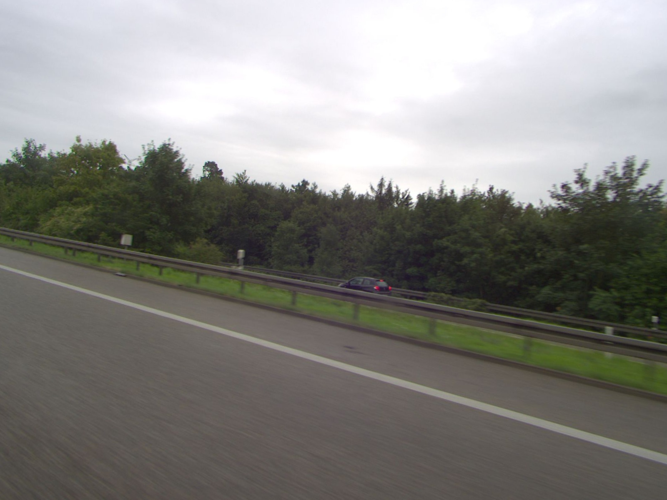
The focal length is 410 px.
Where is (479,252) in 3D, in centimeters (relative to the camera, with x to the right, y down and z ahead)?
(1092, 16, 3059)

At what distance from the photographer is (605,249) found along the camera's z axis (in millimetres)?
24218

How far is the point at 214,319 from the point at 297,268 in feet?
114

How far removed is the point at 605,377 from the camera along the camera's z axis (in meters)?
7.03

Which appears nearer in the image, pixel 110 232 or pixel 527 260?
pixel 110 232

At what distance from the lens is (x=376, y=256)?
39197 millimetres

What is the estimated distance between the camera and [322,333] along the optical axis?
8163 mm

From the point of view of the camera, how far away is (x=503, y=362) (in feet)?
24.8

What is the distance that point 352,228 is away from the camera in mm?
52017

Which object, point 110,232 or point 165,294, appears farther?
point 110,232

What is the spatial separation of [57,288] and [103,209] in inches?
625

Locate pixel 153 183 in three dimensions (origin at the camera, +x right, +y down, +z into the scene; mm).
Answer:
(-11435, -4073, 26445)

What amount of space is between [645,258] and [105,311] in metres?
24.8

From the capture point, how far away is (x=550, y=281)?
28155 mm

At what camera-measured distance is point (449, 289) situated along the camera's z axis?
31.4 meters

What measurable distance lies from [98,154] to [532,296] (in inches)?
1224

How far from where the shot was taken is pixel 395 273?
35850 millimetres

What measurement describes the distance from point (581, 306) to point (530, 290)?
4.99m

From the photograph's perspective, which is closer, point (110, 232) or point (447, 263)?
point (110, 232)

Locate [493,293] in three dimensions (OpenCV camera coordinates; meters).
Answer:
(12.61, 3.32, 32.09)

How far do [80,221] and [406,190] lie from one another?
40.4 m

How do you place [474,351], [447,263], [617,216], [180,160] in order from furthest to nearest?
[447,263], [180,160], [617,216], [474,351]

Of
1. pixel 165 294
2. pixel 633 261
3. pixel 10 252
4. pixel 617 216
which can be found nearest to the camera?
pixel 165 294
